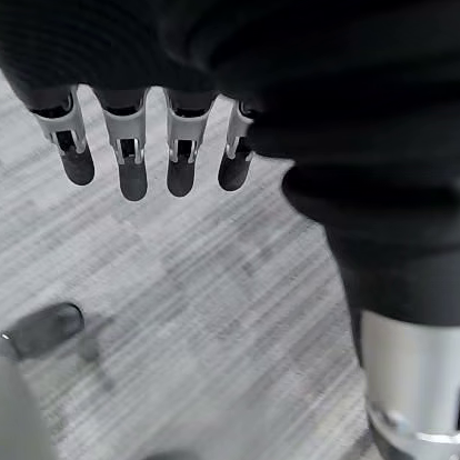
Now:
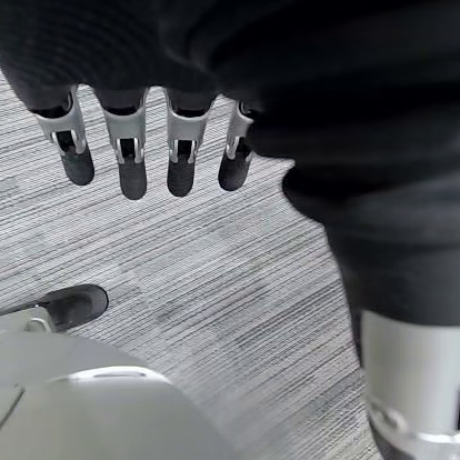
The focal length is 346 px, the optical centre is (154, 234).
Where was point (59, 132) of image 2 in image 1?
on the gripper
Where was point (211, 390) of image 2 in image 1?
[225, 321]
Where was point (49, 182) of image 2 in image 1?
[28, 151]
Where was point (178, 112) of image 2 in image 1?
on the gripper
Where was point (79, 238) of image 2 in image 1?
[68, 200]
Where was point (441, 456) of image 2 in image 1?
on the gripper
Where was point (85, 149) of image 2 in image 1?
on the gripper
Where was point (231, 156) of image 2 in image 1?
on the gripper
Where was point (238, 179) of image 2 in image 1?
on the gripper
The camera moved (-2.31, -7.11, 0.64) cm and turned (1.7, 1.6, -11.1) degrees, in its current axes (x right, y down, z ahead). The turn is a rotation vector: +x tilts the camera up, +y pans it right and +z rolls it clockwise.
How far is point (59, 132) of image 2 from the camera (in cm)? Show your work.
Match in image 1: it moves with the camera, so can't triangulate
Depth: about 13.8 cm
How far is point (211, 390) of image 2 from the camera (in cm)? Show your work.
Match in image 1: (225, 321)
Lens distortion: small
With the camera's turn undone = (225, 321) rotated by (-1.7, -1.6, 11.1) degrees = (197, 343)
Parallax in y = 343 - 390 = -47 px
Pixels from centre = 343 - 234 = 109 px
Depth = (focal length * move down - pixels from centre * move ahead) / parallax = (346 * (-7.11) - 109 * 0.64) / (-47) = (-2460.06 - 69.76) / (-47) = -2529.82 / (-47) = 53.8 cm
